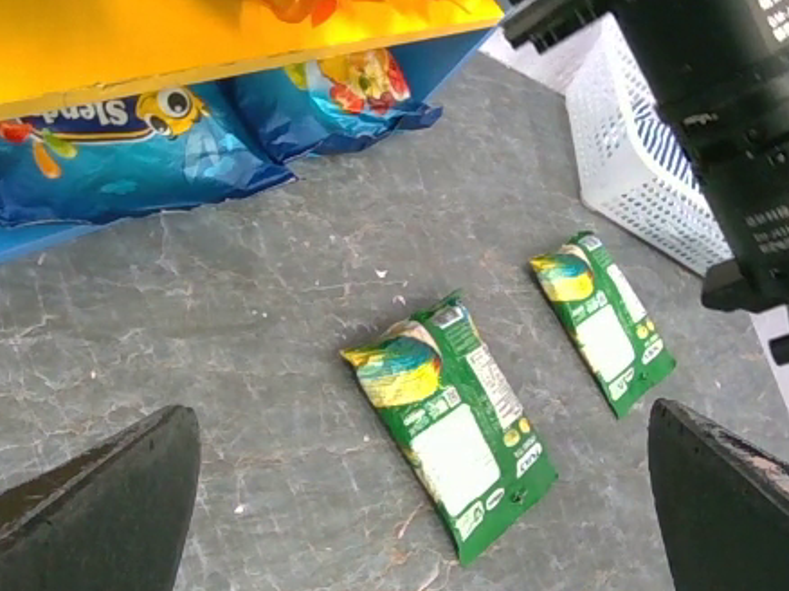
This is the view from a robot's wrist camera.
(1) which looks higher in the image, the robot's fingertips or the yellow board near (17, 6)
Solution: The yellow board near (17, 6)
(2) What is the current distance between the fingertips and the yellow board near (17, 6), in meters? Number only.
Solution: 0.276
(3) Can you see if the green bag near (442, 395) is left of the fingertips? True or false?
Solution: False
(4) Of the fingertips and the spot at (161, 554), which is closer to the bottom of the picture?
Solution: The spot at (161, 554)
